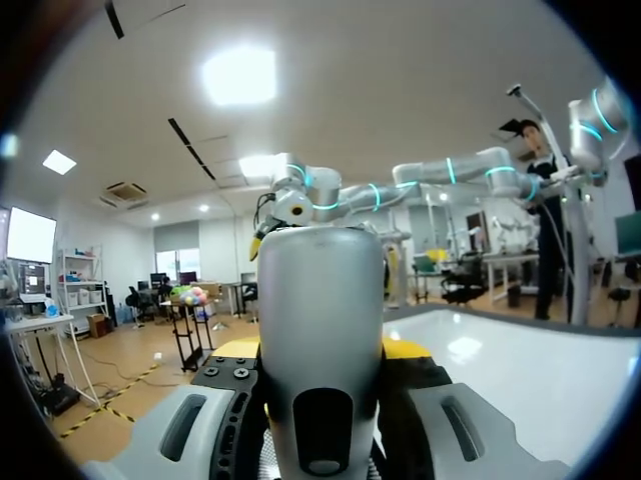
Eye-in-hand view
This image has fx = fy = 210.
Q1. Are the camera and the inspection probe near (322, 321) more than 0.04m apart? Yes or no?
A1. Yes.

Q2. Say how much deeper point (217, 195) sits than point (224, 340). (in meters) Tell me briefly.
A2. About 1.07m.

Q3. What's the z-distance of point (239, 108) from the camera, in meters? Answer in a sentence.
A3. It's about 1.73m away.

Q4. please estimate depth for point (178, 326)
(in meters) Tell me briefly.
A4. 2.86m.

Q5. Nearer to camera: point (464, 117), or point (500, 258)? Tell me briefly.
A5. Looks like point (464, 117).

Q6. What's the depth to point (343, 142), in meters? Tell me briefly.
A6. 2.75m from the camera.

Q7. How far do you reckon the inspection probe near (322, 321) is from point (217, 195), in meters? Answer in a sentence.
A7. My estimate is 4.40m.

